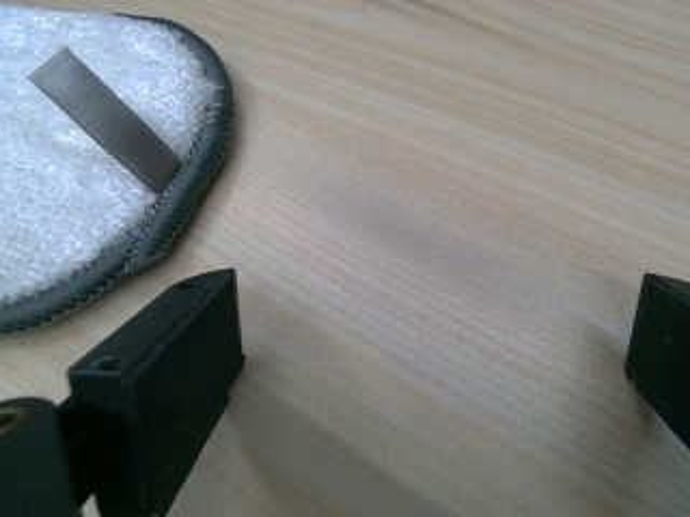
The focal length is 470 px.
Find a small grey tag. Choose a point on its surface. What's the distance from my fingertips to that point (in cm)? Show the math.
Where the fingertips would meet: at (424, 285), depth ≈ 11.2 cm
Small grey tag: at (63, 78), depth ≈ 10.8 cm
Ahead = object depth - fingertip depth = 10.8 - 11.2 = -0.4 cm
Right of the fingertips ≈ -8.4 cm
Down from the fingertips ≈ -4.8 cm
Straight-line distance = √(ahead² + right² + down²) = √((-0.4)² + (-8.4)² + (-4.8)²) = 9.7 cm
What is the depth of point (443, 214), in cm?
12.1
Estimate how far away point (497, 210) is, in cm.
12.2
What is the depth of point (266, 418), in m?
0.097
